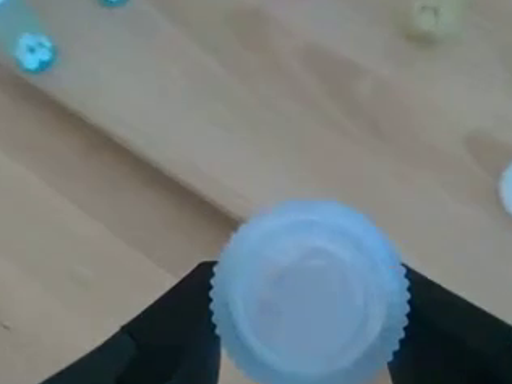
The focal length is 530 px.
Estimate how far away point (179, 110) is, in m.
0.27
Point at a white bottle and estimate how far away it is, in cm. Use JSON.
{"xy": [308, 300], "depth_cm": 8.1}
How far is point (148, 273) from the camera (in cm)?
28.9
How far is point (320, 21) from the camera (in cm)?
28.3
